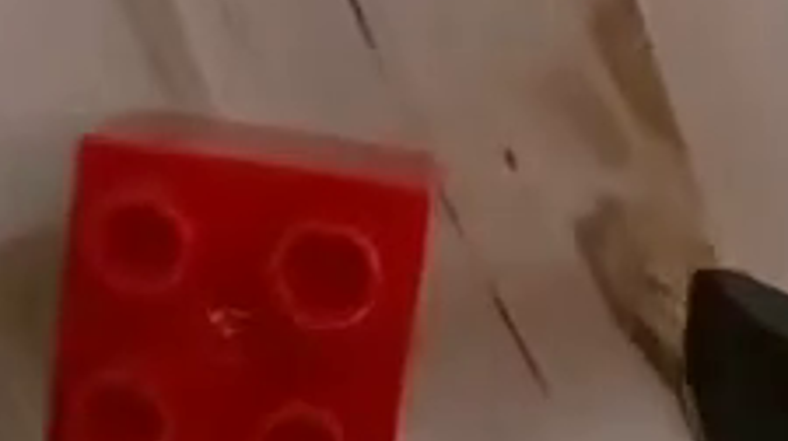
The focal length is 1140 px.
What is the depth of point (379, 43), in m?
0.115
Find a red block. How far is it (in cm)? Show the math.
Pixel: (246, 236)
Opposite edges: (61, 286), (411, 341)
Size in the image = √((411 − 61)² + (341 − 286)²) = 354 px
Actual size ≈ 3.1 cm
Distance from the camera = focal length × actual size / size in the image = 1140 × 3.1 / 354 = 10.0 cm
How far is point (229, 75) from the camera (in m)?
0.117
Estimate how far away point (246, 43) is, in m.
0.116
